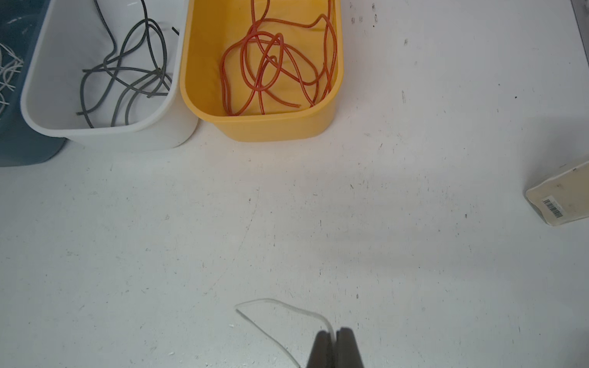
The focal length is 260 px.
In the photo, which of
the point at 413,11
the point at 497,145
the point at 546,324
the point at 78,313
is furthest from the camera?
the point at 413,11

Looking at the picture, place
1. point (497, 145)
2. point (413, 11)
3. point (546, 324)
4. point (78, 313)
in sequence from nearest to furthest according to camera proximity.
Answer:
point (546, 324) → point (497, 145) → point (78, 313) → point (413, 11)

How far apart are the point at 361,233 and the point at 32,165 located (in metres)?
0.459

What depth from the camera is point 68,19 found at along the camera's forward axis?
0.361 metres

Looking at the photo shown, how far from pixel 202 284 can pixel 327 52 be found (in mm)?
302

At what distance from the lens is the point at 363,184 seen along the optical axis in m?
0.288

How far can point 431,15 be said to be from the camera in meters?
0.357

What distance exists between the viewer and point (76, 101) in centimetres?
34.9

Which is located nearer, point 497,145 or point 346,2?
point 497,145

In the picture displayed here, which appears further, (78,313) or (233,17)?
(233,17)

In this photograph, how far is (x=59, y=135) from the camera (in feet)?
0.995

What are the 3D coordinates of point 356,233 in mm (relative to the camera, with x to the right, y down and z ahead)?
(69, 51, 270)

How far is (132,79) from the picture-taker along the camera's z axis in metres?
0.387

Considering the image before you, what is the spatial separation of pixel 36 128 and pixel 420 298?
420mm

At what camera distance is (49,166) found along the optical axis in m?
0.390

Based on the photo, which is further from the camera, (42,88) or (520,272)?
(42,88)

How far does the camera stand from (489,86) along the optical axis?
299mm

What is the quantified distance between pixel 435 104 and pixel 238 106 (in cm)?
24.9

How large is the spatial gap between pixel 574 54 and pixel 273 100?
1.249 feet

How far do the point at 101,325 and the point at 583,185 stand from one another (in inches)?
18.75

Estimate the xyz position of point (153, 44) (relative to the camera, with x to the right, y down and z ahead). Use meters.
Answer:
(-0.196, -0.184, 0.399)

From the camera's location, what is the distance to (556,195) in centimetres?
21.1

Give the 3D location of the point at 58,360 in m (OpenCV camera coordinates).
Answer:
(-0.247, 0.175, 0.296)
